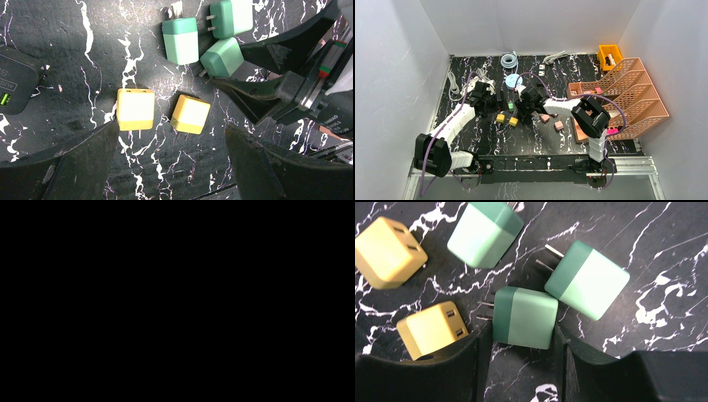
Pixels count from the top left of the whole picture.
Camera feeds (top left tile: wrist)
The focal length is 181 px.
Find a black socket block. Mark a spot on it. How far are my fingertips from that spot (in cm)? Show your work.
Where the fingertips would meet: pixel (170, 123), depth ≈ 14.9 cm
Black socket block: pixel (17, 78), depth ≈ 14.8 cm
Forward = object depth − fingertip depth = 14.8 − 14.9 = -0.1 cm
Right of the fingertips ≈ -12.8 cm
Down from the fingertips ≈ -3.7 cm
Straight-line distance = √(forward² + right² + down²) = √((-0.1)² + (-12.8)² + (-3.7)²) = 13.3 cm
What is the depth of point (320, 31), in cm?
15.3
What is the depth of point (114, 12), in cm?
18.7
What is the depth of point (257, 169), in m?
0.091
